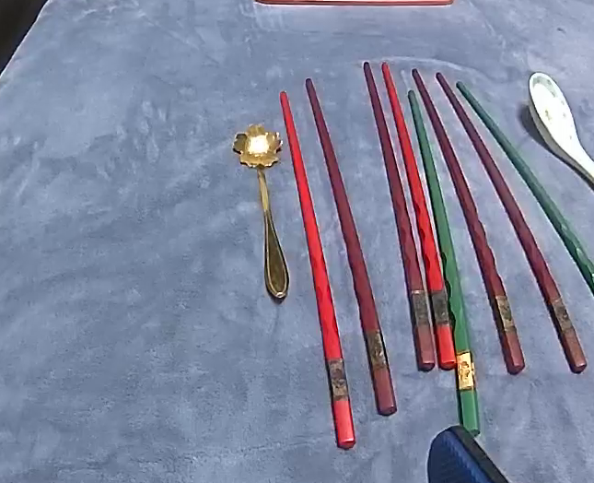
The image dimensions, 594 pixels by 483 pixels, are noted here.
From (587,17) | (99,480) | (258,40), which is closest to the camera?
(99,480)

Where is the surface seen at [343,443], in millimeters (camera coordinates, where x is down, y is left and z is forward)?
(84, -21, 227)

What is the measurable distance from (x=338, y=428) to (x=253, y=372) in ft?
0.15

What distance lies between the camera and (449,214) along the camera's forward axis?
31.4 cm

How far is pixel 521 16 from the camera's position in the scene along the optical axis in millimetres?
480

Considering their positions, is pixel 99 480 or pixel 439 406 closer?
pixel 99 480

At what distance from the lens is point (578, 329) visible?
0.882 feet

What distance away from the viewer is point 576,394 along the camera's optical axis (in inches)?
9.66

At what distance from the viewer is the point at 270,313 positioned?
269 mm

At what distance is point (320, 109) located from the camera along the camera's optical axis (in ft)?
1.21

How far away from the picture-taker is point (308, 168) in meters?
0.34

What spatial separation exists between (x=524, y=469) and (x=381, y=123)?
0.23 m

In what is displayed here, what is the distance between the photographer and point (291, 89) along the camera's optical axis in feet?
1.26

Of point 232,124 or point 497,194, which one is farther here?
point 232,124

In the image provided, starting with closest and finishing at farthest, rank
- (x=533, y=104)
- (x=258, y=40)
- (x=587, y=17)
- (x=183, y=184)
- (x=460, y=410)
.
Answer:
1. (x=460, y=410)
2. (x=183, y=184)
3. (x=533, y=104)
4. (x=258, y=40)
5. (x=587, y=17)

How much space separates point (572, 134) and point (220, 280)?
259 millimetres

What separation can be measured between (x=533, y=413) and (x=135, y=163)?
0.861 ft

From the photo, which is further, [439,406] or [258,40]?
[258,40]

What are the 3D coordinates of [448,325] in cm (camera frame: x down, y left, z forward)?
(3.9, -7.3, 26.3)

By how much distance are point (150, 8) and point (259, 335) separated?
343 millimetres

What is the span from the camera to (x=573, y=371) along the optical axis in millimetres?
252

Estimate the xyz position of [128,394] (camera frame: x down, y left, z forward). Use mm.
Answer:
(69, 74, 239)

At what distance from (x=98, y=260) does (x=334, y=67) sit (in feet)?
0.73
